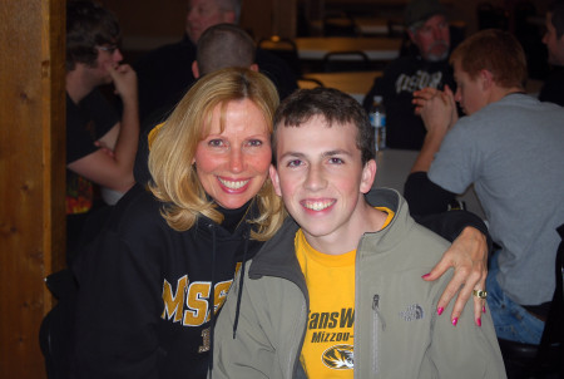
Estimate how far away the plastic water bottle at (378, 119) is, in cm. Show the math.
Endpoints: (375, 95), (381, 149)
Real size ≈ 29.1 cm
Size in pixels = √((381 - 375)² + (149 - 95)²) = 54 px
Focal length ≈ 680 px
Depth = focal length · real size / size in pixels = 680 · 29.1 / 54 = 366.4 cm
